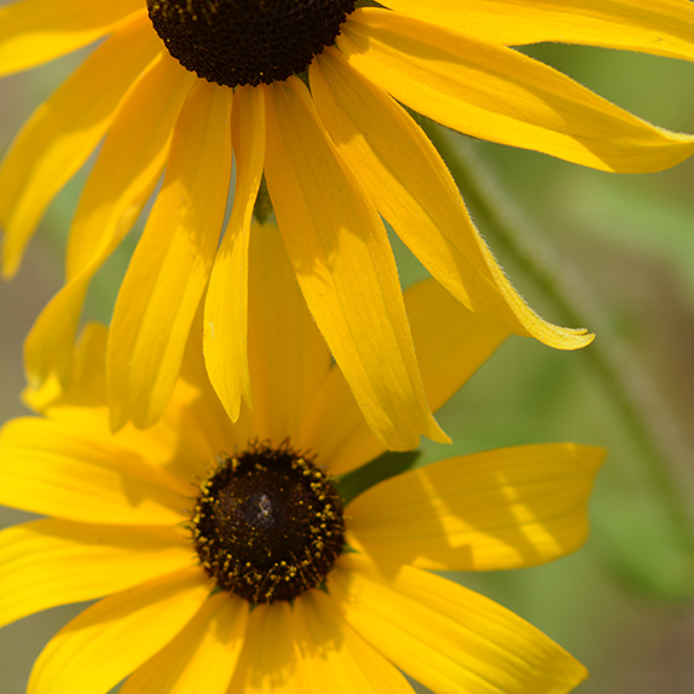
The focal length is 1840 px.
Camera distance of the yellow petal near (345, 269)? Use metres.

About 0.145 m.

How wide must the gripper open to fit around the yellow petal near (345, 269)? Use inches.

About 0.3 in.

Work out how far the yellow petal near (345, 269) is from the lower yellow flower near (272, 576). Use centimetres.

About 2.8 cm.

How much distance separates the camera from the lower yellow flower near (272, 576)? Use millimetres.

About 154 mm.

